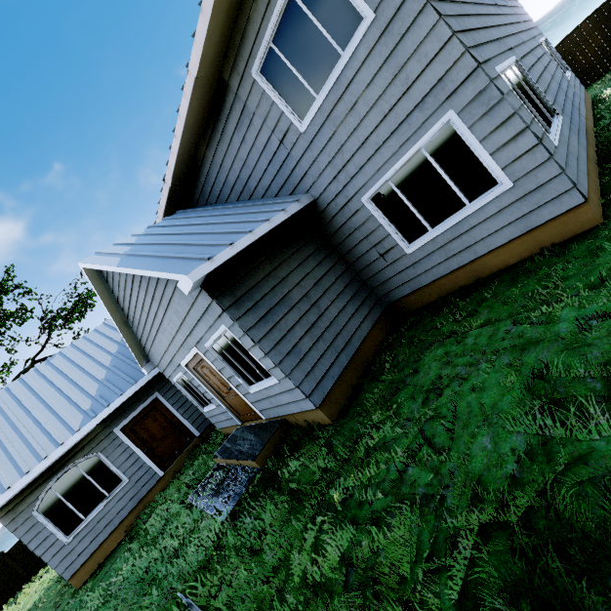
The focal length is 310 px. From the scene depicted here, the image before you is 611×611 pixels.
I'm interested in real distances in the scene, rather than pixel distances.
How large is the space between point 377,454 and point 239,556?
2473 millimetres

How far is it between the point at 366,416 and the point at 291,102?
5.50m

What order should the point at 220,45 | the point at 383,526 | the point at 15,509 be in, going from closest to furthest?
the point at 383,526 < the point at 220,45 < the point at 15,509

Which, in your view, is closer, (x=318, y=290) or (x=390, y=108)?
(x=390, y=108)

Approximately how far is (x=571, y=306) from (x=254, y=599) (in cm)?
483

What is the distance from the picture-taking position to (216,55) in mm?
5546

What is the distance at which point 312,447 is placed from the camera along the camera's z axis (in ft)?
17.5

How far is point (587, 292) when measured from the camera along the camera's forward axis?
3462 millimetres

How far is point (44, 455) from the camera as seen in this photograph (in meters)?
9.05

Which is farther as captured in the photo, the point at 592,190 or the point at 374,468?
the point at 592,190

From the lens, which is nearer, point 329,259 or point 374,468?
point 374,468

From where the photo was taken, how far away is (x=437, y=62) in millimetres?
4126

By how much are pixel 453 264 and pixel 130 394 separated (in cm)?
1062

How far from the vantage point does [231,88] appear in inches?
237

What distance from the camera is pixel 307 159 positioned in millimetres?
6024

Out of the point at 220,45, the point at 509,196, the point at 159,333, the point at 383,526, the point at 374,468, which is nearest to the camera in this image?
the point at 383,526

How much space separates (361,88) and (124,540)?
1310 centimetres

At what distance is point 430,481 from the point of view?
3041 mm

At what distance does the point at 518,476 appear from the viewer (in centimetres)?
246

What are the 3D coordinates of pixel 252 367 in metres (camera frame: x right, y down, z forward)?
(-1.00, 1.17, 5.90)

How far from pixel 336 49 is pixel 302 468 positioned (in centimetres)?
650

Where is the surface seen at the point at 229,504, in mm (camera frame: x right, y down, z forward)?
(-1339, 3513, 5555)

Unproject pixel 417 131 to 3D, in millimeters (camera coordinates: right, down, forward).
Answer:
(1699, -2651, 4727)
